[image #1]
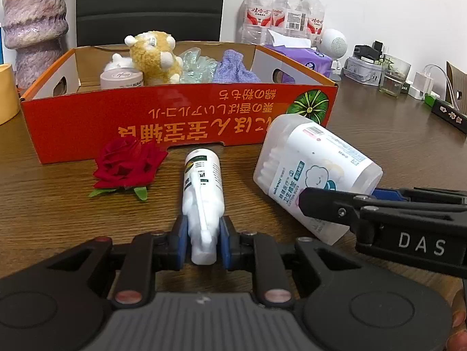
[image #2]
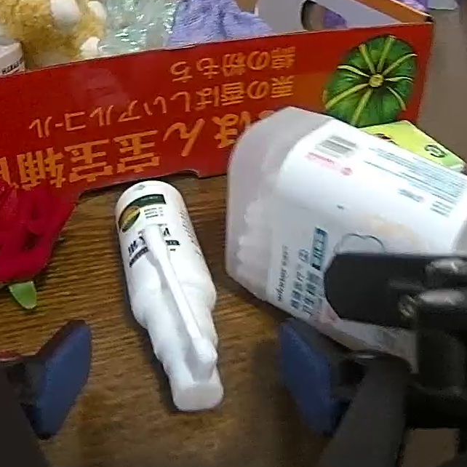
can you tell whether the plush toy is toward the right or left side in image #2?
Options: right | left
left

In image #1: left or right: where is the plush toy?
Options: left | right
left

